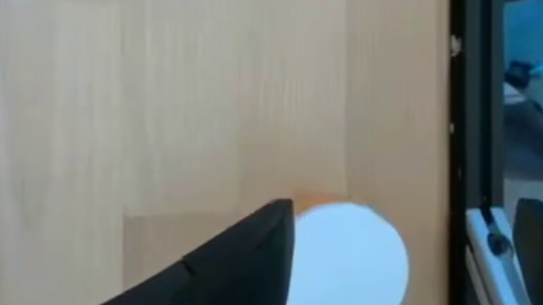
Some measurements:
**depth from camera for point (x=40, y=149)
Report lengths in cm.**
21.5

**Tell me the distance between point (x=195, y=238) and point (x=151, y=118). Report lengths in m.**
0.053

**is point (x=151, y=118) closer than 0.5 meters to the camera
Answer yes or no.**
yes

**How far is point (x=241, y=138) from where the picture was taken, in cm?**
21.7

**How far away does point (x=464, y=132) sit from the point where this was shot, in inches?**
8.7

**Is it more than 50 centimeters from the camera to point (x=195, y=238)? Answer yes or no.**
no

